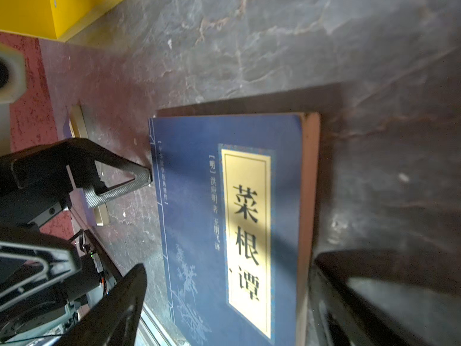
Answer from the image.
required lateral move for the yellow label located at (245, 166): right
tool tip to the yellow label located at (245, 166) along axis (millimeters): 20
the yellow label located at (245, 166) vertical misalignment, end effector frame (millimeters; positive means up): 44
